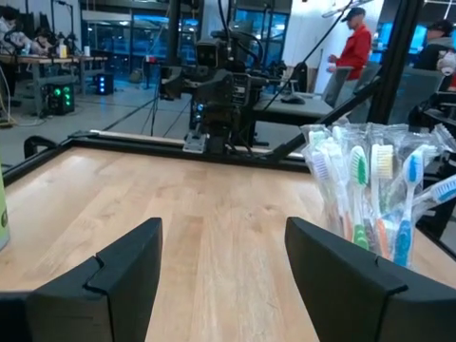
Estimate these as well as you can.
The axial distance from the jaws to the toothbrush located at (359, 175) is 15 cm.
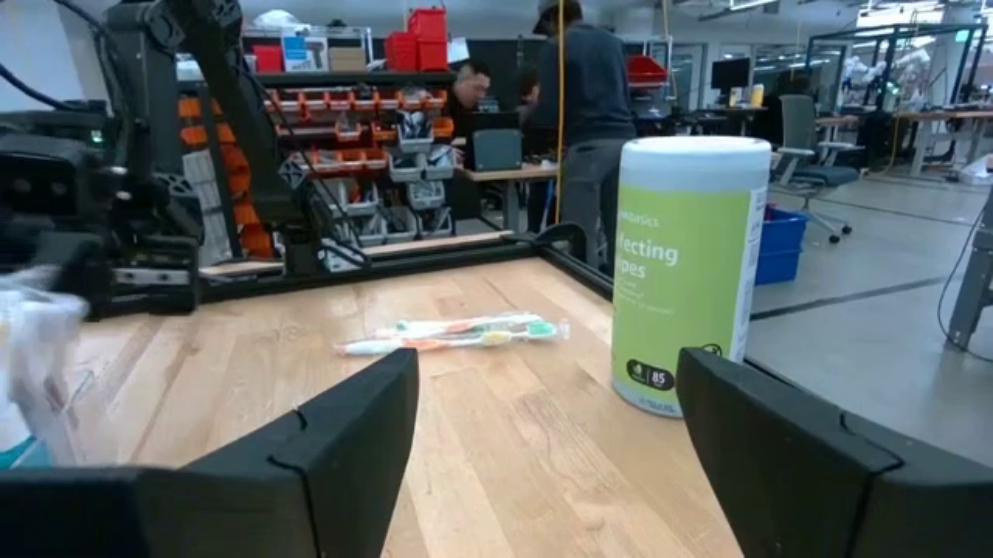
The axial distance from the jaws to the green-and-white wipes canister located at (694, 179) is 24 cm.
